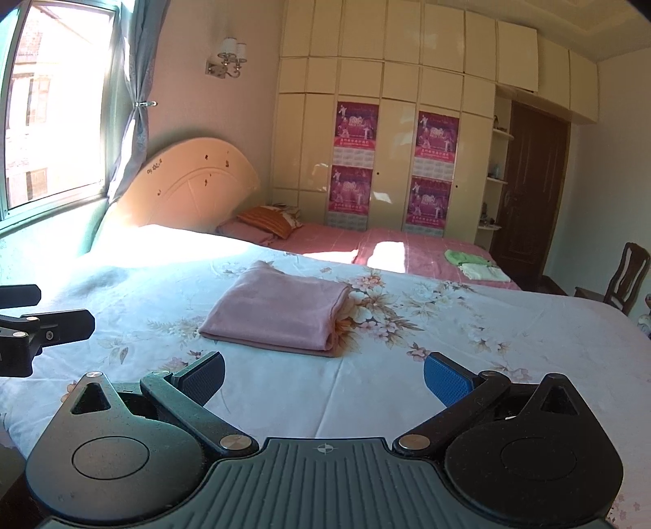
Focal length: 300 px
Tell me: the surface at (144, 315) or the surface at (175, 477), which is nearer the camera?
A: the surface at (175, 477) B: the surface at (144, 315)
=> A
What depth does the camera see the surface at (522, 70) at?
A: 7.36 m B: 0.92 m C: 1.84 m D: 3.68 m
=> C
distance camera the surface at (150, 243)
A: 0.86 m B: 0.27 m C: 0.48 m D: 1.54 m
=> A
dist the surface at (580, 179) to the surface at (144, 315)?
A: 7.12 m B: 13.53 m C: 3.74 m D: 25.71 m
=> C
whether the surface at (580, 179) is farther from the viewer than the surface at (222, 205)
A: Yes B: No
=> A
